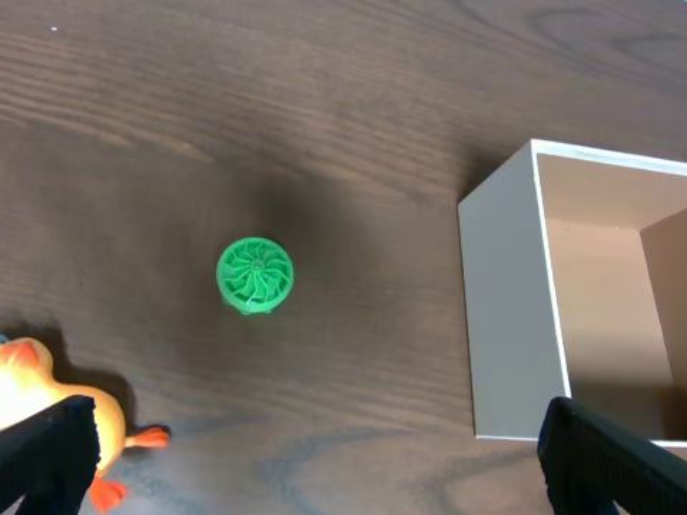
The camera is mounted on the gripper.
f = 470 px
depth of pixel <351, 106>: 409 mm
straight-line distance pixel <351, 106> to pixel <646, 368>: 330 mm
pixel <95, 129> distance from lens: 340 mm
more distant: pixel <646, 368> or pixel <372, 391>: pixel <646, 368>
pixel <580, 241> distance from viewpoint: 422 mm
